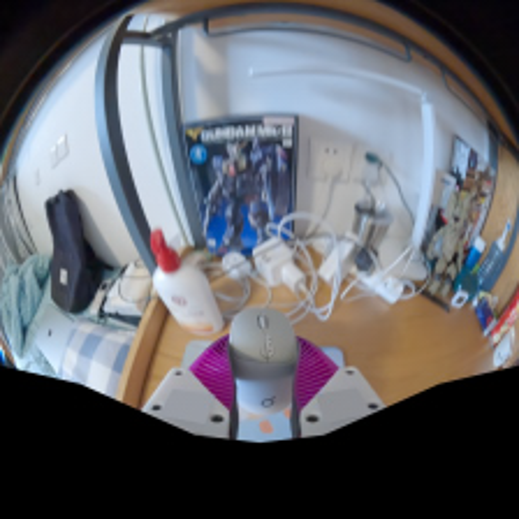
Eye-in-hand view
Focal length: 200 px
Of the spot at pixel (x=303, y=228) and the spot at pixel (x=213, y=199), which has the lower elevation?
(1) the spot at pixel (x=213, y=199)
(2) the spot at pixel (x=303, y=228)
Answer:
2
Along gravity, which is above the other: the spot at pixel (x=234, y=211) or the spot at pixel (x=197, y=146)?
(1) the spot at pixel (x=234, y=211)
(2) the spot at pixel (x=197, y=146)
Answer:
2
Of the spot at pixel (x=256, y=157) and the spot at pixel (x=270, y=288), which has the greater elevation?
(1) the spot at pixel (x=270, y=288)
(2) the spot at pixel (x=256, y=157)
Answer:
2
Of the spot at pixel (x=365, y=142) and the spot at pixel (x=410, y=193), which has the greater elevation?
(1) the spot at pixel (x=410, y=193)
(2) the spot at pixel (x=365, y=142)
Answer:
2
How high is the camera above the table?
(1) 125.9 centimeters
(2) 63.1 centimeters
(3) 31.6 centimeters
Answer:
3
